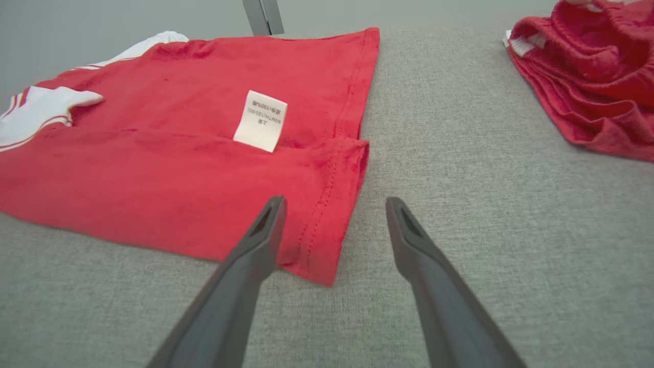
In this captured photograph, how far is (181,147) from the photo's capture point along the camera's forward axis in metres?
0.17

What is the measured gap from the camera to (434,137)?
0.560ft

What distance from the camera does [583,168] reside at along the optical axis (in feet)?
0.48

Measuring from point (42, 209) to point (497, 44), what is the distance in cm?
39.6

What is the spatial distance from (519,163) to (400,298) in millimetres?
111

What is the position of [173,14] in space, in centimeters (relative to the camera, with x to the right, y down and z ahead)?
(-35.3, -39.0, 56.4)

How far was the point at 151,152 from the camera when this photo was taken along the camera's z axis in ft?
0.56

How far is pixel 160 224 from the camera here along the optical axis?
143mm

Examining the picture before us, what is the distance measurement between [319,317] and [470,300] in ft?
0.24

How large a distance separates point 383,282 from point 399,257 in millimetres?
42

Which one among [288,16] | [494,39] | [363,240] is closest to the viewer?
[363,240]

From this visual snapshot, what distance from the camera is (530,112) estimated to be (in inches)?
6.94

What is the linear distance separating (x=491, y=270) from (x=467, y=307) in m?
0.07

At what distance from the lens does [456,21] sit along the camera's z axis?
285 mm

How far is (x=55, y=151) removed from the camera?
189 mm

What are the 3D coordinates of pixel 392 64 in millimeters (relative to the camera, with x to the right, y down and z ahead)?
(60, -110, 232)

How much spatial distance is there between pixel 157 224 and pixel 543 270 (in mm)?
203

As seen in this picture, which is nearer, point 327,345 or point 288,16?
point 327,345

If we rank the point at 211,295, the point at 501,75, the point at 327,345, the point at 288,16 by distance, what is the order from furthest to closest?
1. the point at 288,16
2. the point at 501,75
3. the point at 327,345
4. the point at 211,295

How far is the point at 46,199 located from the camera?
0.16 m

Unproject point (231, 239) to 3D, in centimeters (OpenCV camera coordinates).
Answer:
(-5.1, 3.0, 13.5)

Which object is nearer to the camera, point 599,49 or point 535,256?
point 535,256
